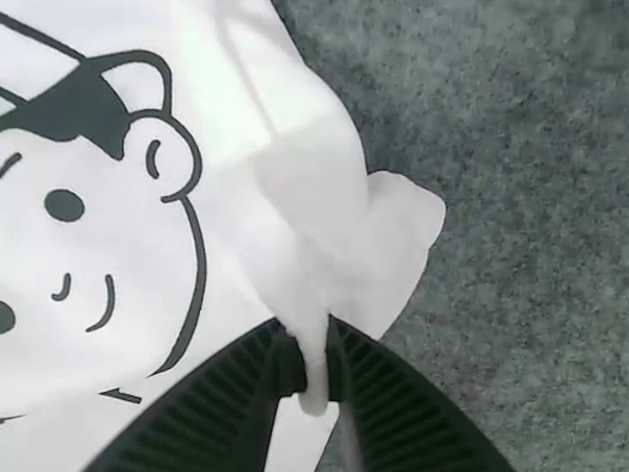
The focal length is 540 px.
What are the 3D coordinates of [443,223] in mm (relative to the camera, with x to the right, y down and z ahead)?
(45, -4, 186)

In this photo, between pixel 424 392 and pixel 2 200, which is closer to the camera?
pixel 424 392

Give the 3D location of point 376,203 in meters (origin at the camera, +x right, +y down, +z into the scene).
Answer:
(0.019, -0.010, 0.164)

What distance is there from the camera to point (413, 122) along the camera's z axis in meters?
0.177

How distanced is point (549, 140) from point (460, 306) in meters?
0.066

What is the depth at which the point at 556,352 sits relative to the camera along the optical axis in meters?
0.201

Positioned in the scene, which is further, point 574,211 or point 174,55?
point 574,211

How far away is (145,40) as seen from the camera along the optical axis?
15.5 centimetres

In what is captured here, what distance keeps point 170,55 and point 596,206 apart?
151 millimetres

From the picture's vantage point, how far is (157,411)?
0.094 meters

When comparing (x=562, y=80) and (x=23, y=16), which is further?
(x=562, y=80)

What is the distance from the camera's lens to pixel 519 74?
0.177m

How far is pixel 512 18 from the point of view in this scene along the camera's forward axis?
0.173 metres

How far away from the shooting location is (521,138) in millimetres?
182

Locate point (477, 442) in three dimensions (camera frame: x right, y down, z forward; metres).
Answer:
(0.026, 0.033, 0.087)

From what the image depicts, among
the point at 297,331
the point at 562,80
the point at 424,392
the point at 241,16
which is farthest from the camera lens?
the point at 562,80

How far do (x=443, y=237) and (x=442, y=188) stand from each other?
1.7cm

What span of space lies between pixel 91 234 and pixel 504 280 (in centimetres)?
13.9

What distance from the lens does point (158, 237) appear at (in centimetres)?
16.4

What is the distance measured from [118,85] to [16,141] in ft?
0.107

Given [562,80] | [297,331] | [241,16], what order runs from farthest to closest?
[562,80] > [241,16] > [297,331]

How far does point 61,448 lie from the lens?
0.176 m

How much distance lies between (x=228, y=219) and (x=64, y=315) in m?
0.058
